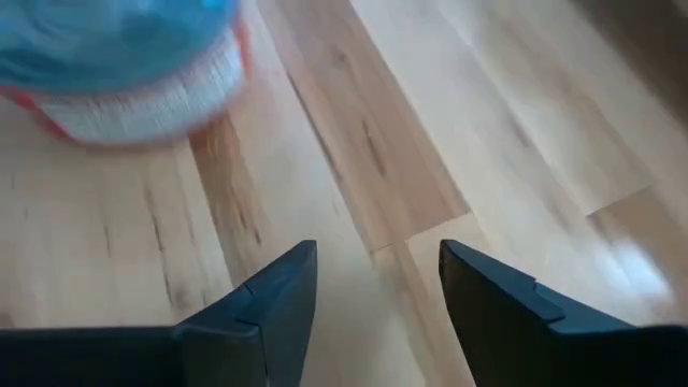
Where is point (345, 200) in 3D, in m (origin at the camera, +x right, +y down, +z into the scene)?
(-0.002, 0.002, 0.125)

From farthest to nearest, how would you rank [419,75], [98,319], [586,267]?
1. [419,75]
2. [586,267]
3. [98,319]

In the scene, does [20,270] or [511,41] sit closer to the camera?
[20,270]

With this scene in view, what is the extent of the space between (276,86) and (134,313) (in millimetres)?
94

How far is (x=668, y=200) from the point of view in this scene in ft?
0.476

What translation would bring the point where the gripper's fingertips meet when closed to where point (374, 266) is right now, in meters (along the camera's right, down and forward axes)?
(-0.003, 0.005, 0.007)

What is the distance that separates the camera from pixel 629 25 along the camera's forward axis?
191 millimetres

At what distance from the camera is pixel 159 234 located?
11.0 centimetres

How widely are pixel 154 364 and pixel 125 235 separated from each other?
0.292ft

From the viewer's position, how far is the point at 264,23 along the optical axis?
15.4 centimetres

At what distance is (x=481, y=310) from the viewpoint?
0.080 m

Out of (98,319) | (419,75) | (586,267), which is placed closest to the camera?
(98,319)

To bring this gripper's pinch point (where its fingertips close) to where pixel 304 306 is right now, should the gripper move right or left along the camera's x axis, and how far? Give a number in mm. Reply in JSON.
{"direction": "left", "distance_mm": 22}

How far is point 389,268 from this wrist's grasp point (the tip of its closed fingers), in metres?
0.010

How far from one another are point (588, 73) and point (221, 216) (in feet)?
0.595

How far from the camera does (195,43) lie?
0.352ft

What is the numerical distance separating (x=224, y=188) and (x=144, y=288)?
3.9cm

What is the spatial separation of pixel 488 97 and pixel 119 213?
15.0 cm

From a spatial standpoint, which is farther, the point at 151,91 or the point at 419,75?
the point at 419,75

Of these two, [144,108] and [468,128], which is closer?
[144,108]

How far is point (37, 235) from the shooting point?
10.5 cm

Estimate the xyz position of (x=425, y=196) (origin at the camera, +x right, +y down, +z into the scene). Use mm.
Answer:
(27, 1, 130)

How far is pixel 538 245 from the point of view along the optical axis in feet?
0.419

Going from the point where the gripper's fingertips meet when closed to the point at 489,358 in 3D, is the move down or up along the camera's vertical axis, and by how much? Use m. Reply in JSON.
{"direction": "down", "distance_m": 0.018}

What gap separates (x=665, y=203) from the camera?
0.144 m

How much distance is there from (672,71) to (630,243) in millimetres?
111

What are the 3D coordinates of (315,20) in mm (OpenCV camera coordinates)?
(-16, -79, 159)
